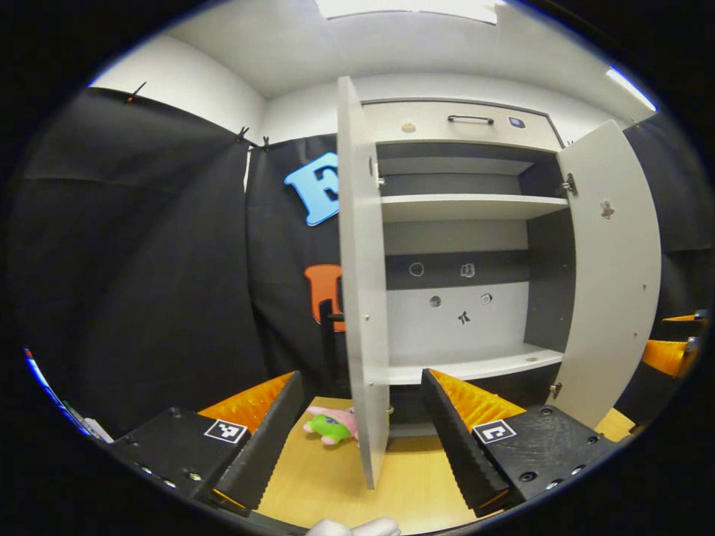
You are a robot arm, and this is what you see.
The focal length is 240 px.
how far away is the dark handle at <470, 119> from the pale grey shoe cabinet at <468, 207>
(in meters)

Around 0.241 m, point to point.

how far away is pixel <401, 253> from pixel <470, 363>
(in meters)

Around 0.411 m, point to point.

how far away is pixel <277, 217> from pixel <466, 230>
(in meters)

Around 0.704 m, point to point.

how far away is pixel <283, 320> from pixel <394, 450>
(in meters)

Around 0.669 m, point to point.

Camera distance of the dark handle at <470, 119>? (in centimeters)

Roughly 39.1 cm from the viewpoint.

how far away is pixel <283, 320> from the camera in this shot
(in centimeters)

About 89.7 cm.

